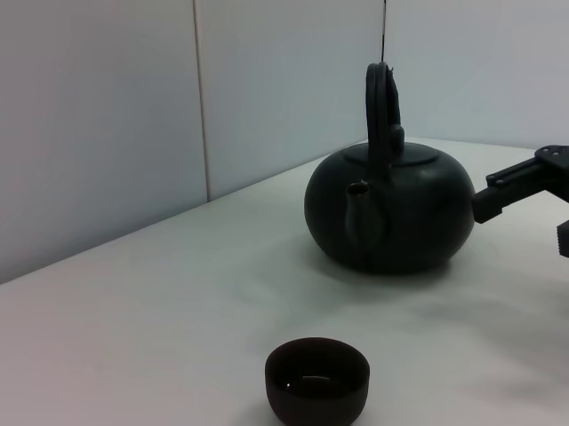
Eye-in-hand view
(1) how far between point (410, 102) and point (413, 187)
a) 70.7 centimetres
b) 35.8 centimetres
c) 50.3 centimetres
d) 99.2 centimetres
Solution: c) 50.3 centimetres
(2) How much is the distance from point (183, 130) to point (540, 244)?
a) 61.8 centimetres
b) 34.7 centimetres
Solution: b) 34.7 centimetres
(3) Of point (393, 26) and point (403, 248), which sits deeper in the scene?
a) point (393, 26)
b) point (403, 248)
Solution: a) point (393, 26)
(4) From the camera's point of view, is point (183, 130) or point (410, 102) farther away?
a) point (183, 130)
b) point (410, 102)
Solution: b) point (410, 102)
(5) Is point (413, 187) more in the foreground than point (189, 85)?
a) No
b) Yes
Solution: b) Yes
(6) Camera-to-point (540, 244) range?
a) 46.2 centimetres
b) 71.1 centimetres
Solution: a) 46.2 centimetres
